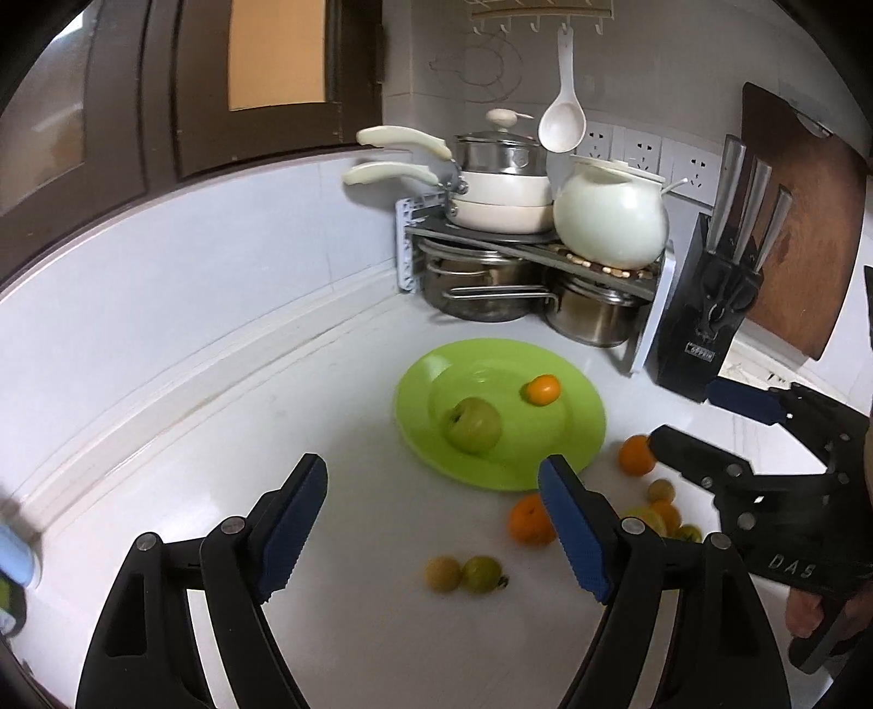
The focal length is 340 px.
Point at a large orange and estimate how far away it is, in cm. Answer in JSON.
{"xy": [528, 525], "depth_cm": 21.6}
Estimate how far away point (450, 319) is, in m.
0.508
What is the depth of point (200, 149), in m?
0.272
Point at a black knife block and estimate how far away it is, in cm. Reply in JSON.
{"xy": [689, 358], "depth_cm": 33.8}
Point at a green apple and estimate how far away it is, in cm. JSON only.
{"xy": [474, 427], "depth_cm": 27.9}
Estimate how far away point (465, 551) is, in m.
0.231
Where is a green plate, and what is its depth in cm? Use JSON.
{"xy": [492, 370], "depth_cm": 39.9}
